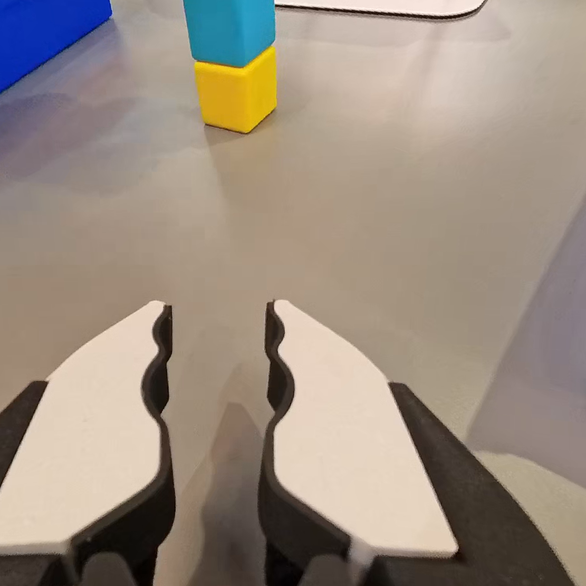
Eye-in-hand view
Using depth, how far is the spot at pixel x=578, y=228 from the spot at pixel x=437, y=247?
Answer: 6.7 cm
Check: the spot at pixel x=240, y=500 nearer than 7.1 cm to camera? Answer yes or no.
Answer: No
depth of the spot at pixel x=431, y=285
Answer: 21.7 cm
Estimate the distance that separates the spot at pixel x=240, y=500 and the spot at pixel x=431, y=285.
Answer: 13.3 cm
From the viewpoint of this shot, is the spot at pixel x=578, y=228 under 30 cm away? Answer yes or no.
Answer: Yes
